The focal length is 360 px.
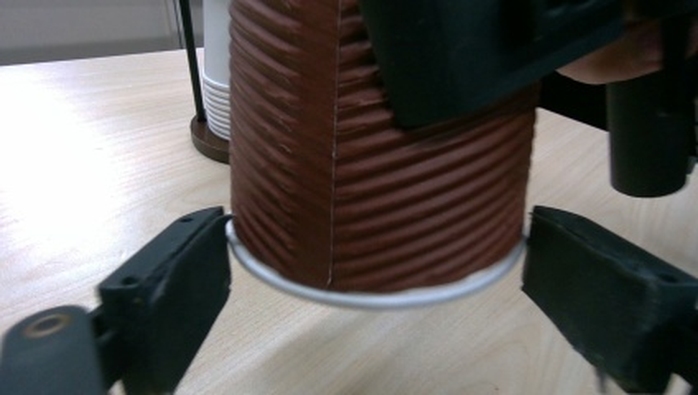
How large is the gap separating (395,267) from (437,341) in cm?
11.4

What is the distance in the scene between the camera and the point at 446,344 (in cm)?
17.0

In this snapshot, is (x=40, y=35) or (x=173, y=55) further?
(x=40, y=35)

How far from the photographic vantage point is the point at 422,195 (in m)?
0.07

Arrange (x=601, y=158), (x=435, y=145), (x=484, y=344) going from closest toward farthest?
1. (x=435, y=145)
2. (x=484, y=344)
3. (x=601, y=158)

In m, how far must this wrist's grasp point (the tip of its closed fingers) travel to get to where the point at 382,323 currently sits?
0.08

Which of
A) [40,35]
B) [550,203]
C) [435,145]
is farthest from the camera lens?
[40,35]

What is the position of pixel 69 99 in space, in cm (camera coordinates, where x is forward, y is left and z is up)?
(34.1, 26.9, 9.5)

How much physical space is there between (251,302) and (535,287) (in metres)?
0.13

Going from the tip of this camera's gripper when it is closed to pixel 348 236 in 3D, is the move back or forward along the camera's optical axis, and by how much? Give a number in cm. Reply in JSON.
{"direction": "back", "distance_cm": 4.1}

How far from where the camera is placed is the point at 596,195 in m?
0.29

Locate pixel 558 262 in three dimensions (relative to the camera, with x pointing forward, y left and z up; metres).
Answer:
(0.082, -0.048, -0.015)

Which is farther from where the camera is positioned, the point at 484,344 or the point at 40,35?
the point at 40,35

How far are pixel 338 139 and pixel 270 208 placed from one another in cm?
2.5

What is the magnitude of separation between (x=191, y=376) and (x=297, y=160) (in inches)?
4.82

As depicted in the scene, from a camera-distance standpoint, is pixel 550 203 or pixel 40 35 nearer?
pixel 550 203

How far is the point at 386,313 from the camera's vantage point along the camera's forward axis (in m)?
0.18

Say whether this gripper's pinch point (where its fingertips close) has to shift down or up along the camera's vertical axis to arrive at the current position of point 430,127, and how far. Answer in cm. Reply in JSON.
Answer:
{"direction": "up", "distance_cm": 2.0}

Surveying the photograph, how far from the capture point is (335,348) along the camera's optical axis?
0.533 feet

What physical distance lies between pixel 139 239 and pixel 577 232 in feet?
0.70

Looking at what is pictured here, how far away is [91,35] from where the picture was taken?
1.43 m

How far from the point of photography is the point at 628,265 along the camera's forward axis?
6.6 cm

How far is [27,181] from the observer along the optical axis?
234mm

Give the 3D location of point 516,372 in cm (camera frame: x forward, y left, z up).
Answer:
(16.2, -7.6, -8.0)

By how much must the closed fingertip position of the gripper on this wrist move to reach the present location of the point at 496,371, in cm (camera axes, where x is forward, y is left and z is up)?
(4.8, -5.7, -7.1)

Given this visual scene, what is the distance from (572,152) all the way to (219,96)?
0.33 m

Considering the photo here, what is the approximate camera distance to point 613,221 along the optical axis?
0.27 metres
